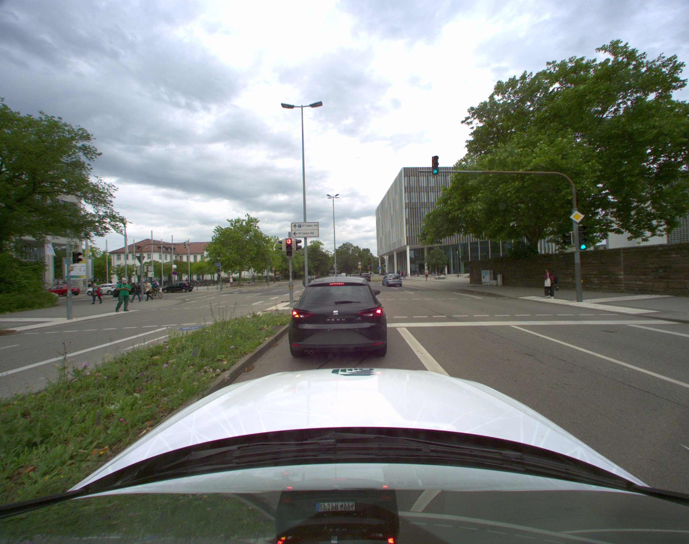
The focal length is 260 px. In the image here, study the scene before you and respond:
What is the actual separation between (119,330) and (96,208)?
23128mm

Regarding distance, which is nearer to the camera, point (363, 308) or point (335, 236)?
point (363, 308)

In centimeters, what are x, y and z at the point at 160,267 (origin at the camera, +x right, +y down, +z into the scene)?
(-4319, -75, 5890)

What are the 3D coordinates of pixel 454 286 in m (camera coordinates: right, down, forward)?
(10.09, 1.50, 24.69)

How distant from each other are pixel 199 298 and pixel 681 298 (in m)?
29.5

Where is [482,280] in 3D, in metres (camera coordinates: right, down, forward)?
(12.67, 0.99, 24.63)

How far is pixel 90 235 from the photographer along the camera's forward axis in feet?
79.8

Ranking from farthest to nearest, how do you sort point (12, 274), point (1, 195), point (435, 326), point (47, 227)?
point (47, 227) > point (1, 195) > point (12, 274) > point (435, 326)

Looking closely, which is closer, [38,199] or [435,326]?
[435,326]

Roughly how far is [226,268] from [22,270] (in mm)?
26745

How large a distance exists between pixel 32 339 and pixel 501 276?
26309 mm

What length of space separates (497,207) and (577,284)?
6.44 metres

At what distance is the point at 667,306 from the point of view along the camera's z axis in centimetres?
913

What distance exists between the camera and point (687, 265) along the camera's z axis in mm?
10753

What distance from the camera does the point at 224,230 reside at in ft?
143

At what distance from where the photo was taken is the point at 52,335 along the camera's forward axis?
27.5ft

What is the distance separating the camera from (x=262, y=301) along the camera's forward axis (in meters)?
16.4

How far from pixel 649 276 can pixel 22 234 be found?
3892 cm

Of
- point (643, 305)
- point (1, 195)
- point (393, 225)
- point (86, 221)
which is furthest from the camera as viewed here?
point (393, 225)

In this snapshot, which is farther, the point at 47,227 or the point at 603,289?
the point at 47,227

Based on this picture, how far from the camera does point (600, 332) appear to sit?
19.9ft

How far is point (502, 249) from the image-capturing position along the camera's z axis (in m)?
58.7

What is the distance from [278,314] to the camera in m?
8.51
